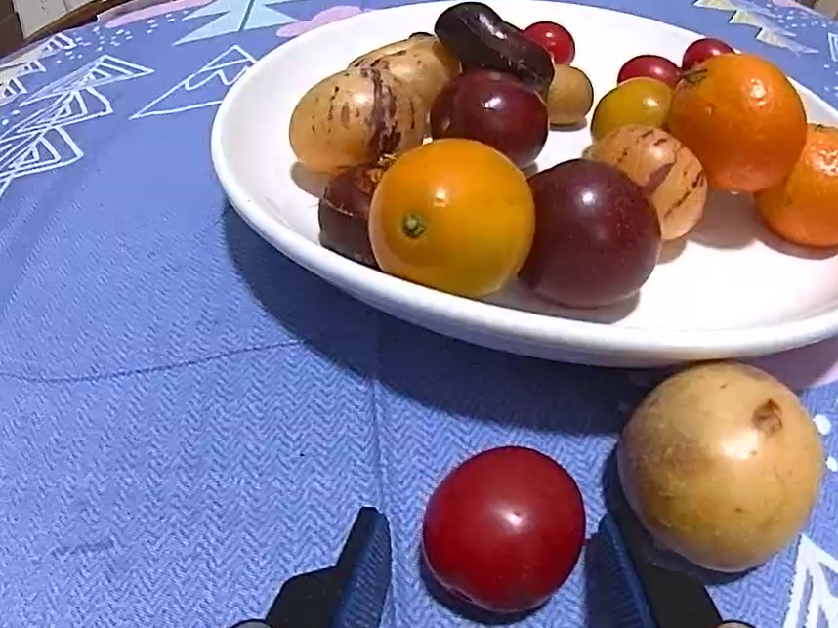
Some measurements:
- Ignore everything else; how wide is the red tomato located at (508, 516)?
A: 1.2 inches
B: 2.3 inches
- A
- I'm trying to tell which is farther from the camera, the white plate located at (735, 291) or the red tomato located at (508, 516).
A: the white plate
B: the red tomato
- A
